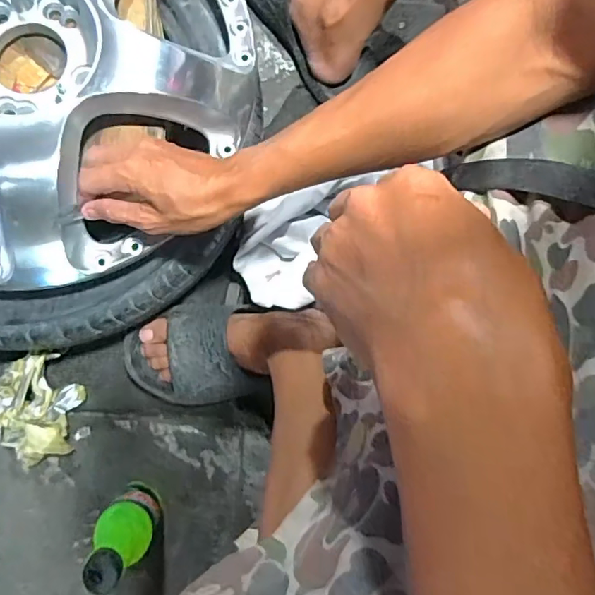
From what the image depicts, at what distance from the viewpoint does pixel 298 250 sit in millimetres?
606

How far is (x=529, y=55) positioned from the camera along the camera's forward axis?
0.32 metres

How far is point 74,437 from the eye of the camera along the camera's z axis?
64.6 cm

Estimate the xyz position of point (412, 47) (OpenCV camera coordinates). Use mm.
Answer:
(76, -167, 348)

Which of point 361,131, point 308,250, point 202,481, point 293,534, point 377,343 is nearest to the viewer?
point 377,343

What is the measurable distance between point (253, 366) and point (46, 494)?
29.7 cm

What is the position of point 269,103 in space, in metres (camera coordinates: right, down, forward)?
(-0.041, -0.276, 0.729)

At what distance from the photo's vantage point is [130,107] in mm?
459

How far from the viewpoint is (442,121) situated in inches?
13.77

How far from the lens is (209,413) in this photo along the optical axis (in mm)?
676

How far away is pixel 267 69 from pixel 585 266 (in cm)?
55.2

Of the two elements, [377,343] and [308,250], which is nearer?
[377,343]

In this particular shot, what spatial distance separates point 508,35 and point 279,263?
0.38m

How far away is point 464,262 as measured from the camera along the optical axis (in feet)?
0.62

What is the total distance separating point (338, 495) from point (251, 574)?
0.221 ft

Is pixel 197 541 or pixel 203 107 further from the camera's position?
pixel 197 541

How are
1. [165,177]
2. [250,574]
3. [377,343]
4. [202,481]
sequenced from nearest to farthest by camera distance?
[377,343], [250,574], [165,177], [202,481]

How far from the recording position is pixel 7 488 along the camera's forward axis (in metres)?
0.63

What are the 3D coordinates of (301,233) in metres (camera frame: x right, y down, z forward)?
(0.002, -0.075, 0.608)

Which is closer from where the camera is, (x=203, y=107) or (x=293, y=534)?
(x=293, y=534)

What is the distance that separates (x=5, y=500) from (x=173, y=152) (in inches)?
18.86

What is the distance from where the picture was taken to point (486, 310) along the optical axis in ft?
0.57

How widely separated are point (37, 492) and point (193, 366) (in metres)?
0.24
